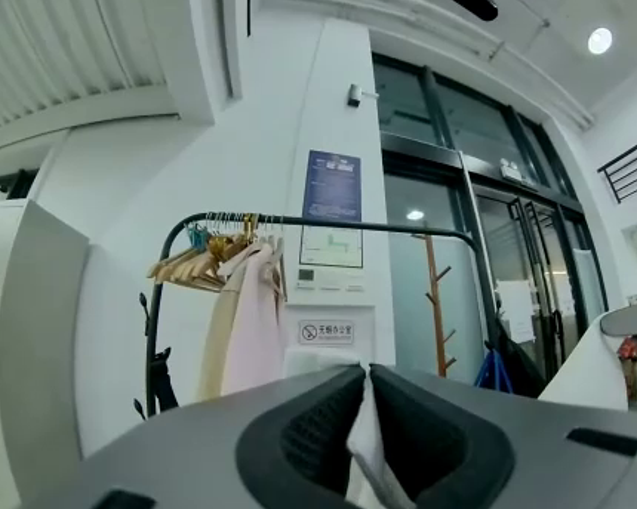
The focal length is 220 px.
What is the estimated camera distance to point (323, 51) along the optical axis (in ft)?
5.436

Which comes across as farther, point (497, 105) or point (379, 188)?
point (497, 105)

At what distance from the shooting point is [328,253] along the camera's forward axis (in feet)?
3.466

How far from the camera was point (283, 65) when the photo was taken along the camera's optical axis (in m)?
1.521

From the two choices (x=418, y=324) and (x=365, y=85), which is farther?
(x=365, y=85)

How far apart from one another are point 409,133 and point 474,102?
1922mm

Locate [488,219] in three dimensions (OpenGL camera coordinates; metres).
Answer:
(1.570, 0.341, -1.711)

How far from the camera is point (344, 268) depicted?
3.422 feet

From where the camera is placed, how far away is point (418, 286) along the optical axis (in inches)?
57.07

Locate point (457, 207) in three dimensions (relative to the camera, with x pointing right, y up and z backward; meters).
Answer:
(1.241, 0.438, -1.762)

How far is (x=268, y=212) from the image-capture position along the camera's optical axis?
110.1cm

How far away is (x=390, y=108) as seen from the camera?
85.97 inches

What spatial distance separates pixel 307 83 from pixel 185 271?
1667mm

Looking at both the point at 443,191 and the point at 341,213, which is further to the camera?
the point at 443,191

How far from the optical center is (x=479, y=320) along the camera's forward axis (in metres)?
1.421

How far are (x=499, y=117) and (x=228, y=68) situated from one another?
400.3 centimetres

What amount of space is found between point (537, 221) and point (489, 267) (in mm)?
1060

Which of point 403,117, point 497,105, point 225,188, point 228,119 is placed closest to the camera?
point 225,188

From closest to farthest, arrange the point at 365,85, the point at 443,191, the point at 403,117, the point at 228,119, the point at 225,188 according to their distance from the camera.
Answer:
the point at 225,188
the point at 228,119
the point at 365,85
the point at 443,191
the point at 403,117

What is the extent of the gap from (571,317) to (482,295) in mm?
1504

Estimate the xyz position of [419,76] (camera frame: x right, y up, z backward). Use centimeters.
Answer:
(131.4, 256.6, -246.4)

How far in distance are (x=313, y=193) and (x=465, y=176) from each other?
4.922 feet

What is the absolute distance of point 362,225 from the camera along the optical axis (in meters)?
0.695
